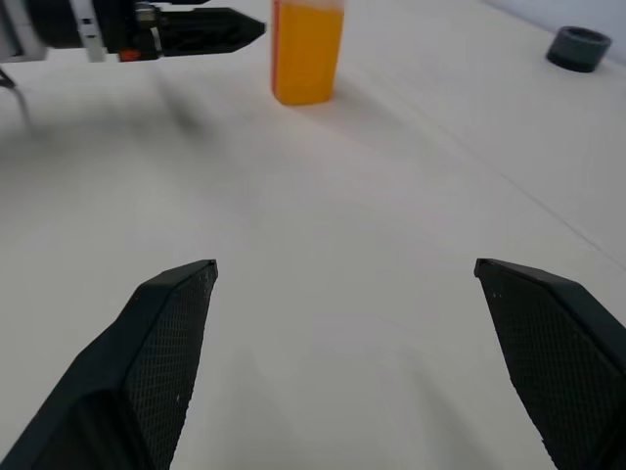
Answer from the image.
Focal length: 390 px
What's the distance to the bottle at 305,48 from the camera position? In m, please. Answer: around 0.33 metres
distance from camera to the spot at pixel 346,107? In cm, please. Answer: around 38 centimetres
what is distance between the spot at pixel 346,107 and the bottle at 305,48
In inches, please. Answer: around 3 inches
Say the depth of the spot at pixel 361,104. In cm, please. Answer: around 39 centimetres
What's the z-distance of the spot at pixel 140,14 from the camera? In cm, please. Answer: around 27 centimetres
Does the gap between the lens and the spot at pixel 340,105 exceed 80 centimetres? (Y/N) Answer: N
